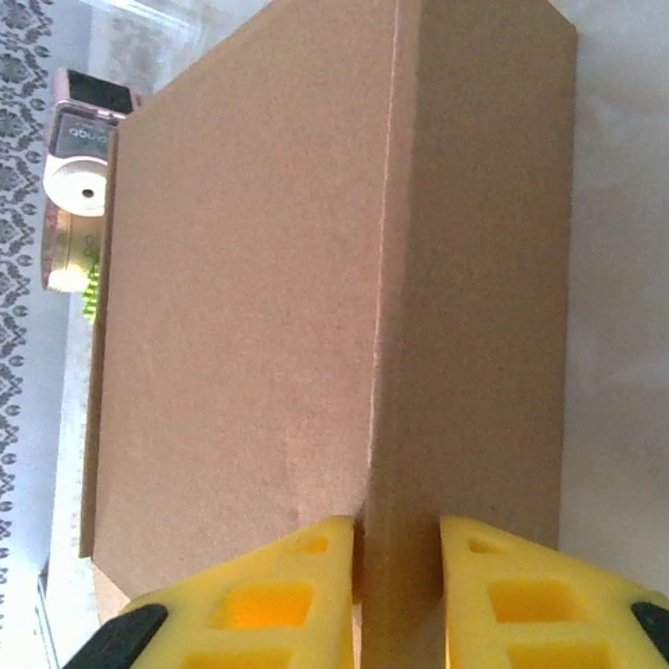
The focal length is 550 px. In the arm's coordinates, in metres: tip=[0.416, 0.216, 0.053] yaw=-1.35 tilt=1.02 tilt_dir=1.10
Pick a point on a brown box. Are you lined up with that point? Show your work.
Brown box: pixel (332, 319)
Where the gripper would land if lowered straight down: (532, 520)
Offset right in the picture ≈ -0.006 m
Offset up in the picture ≈ 0.039 m
Picture right, in the arm's axes = (cos(yaw), sin(yaw)) = (cos(-1.35), sin(-1.35)) = (0.219, -0.976)
Picture up, in the arm's axes = (-sin(yaw), cos(yaw)) = (0.976, 0.219)
Move = offset right × picture right + offset up × picture up = -0.006 × (0.219, -0.976) + 0.039 × (0.976, 0.219) = (0.037, 0.014) m
New position = tip + move = (0.416, 0.216) + (0.037, 0.014) = (0.453, 0.230) m
Length of the move = √(0.037² + 0.014²) = 0.040 m
Lined up (within 0.02 m)? 0.040 ≥ 0.02, so no
